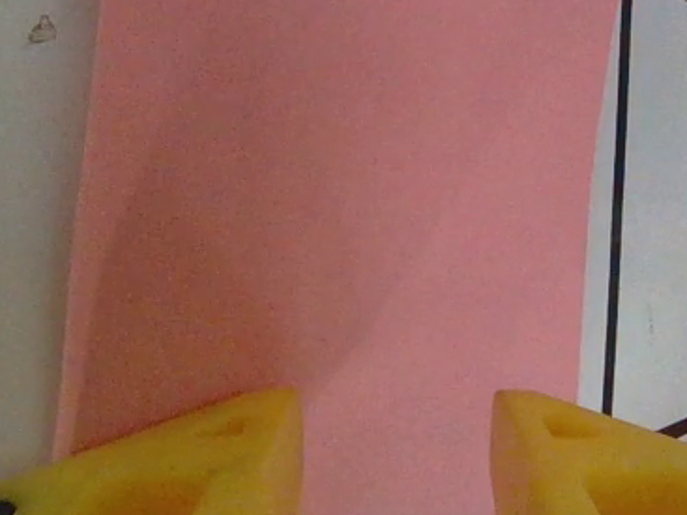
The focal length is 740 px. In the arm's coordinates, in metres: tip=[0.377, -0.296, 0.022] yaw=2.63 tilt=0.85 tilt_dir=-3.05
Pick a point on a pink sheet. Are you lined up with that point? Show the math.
Pink sheet: pixel (354, 29)
Spot straight below the gripper: (331, 399)
Error right in the picture ≈ 0.003 m
Error up in the picture ≈ 0.051 m
Picture right, in the arm's axes = (cos(yaw), sin(yaw)) = (cos(2.63), sin(2.63)) = (-0.872, 0.490)
Picture up, in the arm's axes = (-sin(yaw), cos(yaw)) = (-0.490, -0.872)
Move = error right · picture right + error up · picture up = 0.003 · (-0.872, 0.490) + 0.051 · (-0.490, -0.872) = (-0.028, -0.043) m
New position = tip + move = (0.377, -0.296) + (-0.028, -0.043) = (0.349, -0.339) m
Length of the move = √((-0.028)² + (-0.043)²) = 0.051 m
Lined up (within 0.02 m)? 0.051 ≥ 0.02, so no
